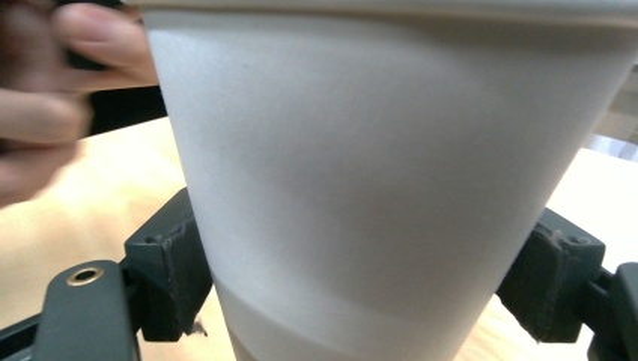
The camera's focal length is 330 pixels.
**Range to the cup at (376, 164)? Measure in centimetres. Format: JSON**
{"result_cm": 4.3}

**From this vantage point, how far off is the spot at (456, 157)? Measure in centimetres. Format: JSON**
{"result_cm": 4.2}

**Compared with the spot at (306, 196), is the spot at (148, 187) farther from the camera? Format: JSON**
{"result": true}

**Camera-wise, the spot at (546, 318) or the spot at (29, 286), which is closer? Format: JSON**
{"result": "spot at (546, 318)"}

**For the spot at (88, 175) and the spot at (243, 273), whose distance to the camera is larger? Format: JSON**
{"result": "spot at (88, 175)"}

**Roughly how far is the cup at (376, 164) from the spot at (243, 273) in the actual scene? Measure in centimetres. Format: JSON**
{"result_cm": 3.5}

